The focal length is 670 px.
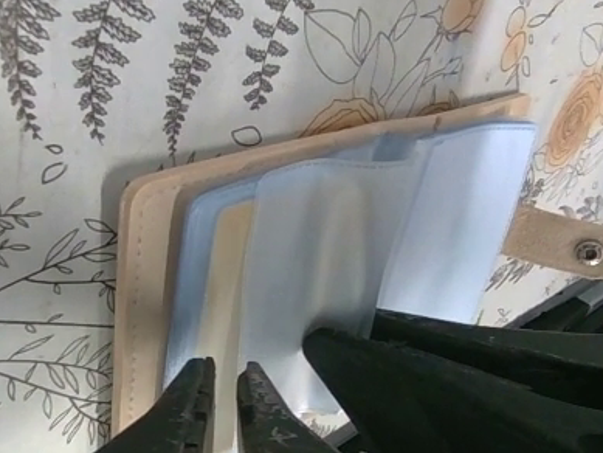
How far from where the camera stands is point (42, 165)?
0.370 ft

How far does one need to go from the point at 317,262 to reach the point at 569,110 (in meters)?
0.150

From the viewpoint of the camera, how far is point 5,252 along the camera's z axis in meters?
0.114

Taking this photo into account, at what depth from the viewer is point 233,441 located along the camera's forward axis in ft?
0.619

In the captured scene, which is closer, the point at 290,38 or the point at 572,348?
the point at 290,38

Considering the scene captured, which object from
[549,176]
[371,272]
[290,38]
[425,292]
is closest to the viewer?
[290,38]

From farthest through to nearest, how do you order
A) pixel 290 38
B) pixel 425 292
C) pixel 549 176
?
1. pixel 549 176
2. pixel 425 292
3. pixel 290 38

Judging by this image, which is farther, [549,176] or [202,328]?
[549,176]

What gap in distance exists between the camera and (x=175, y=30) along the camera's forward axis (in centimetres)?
12.2

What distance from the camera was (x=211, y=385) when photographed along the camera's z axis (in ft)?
0.445

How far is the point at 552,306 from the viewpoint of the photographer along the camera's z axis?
15.37 inches

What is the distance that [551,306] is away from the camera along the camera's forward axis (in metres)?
0.390

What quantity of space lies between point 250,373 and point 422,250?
95 millimetres

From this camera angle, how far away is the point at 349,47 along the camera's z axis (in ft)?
0.524

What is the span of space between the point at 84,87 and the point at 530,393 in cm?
11.7

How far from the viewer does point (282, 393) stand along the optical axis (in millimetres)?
187

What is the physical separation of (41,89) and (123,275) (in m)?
0.042

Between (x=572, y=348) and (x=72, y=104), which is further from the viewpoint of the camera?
(x=572, y=348)

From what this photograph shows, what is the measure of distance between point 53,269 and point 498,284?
0.227 metres

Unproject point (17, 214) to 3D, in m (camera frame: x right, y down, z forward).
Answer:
(-0.050, -0.002, 0.113)

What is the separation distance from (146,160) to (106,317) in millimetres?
35

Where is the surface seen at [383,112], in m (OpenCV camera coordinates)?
(0.021, -0.029, 0.181)

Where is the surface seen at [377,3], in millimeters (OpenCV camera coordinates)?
(17, -50, 160)
